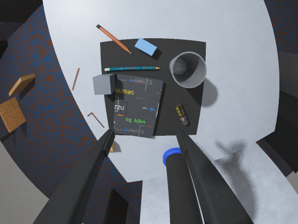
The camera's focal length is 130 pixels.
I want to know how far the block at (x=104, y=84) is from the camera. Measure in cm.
29.6 cm
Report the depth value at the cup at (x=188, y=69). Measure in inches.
11.8 in
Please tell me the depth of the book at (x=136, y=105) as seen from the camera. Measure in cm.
35.3 cm
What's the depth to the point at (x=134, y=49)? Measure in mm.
304 mm
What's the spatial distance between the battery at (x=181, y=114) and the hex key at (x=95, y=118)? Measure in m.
0.264 m
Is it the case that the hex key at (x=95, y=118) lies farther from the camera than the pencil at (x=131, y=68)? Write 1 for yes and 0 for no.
1
